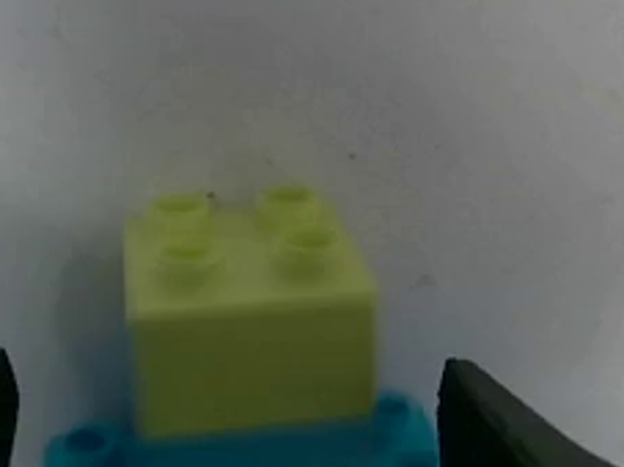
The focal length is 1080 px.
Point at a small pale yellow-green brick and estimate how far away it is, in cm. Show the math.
Position in the image: (254, 303)
Opposite edges: (130, 319), (374, 301)
Size in the image = √((374 − 130)² + (319 − 301)²) = 245 px
Physical size ≈ 3.1 cm
Depth = focal length × physical size ÷ size in the image = 1080 × 3.1 ÷ 245 = 13.7 cm
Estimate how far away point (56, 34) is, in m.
0.15
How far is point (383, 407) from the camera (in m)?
0.15
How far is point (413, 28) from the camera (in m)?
0.16
